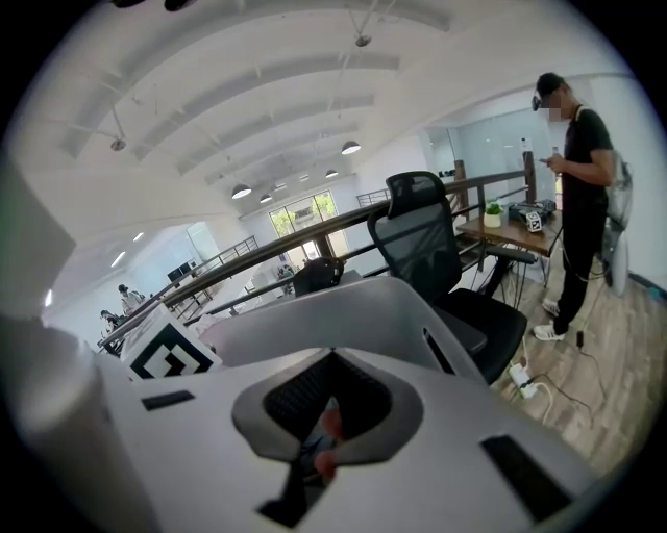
### If you measured from the camera, how much farther would the spot at <399, 165> be than the spot at <411, 323>?
145.1 inches

### Give me the depth of the spot at <398, 260>.
26.1 inches

### Less than 3.7 inches between the lens and the spot at <421, 315>? Reply YES or NO.
NO

### So how far away from us is the spot at <398, 178> in this picture?
23.1 inches

